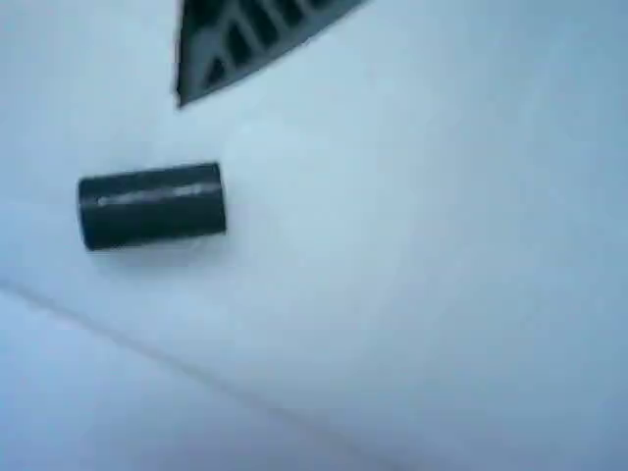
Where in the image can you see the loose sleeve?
(152, 205)

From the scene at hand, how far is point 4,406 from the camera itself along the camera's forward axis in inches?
9.58
